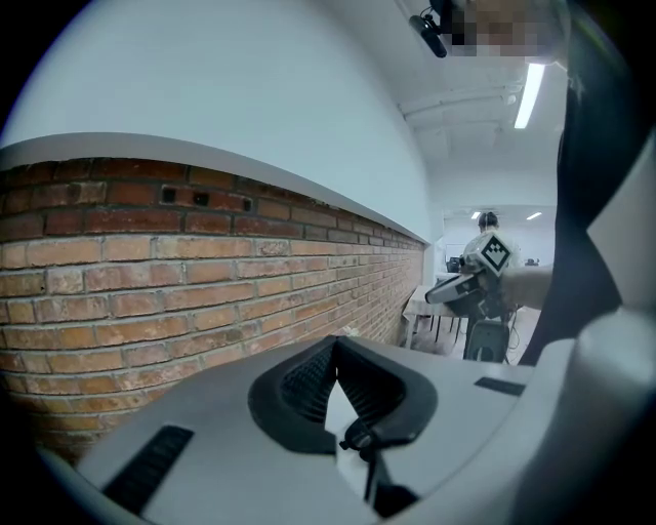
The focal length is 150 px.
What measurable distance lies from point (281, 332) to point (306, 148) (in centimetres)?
55.8

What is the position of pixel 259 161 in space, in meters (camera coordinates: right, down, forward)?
(-0.142, -0.200, 0.262)

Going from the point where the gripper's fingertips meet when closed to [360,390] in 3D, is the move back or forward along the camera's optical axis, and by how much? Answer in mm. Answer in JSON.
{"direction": "back", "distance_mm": 33}

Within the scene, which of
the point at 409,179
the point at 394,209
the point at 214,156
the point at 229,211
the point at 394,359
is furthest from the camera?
the point at 409,179

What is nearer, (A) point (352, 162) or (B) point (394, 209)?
(A) point (352, 162)

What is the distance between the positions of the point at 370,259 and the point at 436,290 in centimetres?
67.2

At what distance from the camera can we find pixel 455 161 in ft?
7.317

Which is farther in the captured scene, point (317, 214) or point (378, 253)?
point (378, 253)

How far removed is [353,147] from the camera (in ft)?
1.672

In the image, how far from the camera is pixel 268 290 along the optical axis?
440mm

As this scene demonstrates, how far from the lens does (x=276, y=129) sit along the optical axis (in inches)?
10.88

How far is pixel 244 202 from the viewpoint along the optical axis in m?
0.374

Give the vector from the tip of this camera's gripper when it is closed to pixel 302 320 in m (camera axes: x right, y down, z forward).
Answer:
(-0.111, 0.166, 0.434)

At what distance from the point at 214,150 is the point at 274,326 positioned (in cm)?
47.9

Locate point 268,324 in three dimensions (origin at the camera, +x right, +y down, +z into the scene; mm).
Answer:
(-194, 197, 438)

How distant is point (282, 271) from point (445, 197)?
3.285m

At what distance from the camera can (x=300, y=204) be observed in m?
0.521

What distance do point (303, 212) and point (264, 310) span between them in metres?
0.352

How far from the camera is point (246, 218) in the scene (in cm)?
38.3

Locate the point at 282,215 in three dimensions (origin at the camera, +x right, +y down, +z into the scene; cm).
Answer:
(-15.4, -14.4, 46.8)

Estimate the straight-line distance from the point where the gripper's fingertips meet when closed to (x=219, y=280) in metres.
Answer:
0.363

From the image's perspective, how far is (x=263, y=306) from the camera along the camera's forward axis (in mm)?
430

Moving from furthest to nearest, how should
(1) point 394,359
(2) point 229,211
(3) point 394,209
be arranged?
(3) point 394,209 > (2) point 229,211 > (1) point 394,359

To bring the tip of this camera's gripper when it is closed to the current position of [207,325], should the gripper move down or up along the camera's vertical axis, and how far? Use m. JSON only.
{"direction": "down", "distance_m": 0.107}

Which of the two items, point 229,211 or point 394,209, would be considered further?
point 394,209

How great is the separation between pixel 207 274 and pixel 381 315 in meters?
1.148

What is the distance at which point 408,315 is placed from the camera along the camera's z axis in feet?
5.105
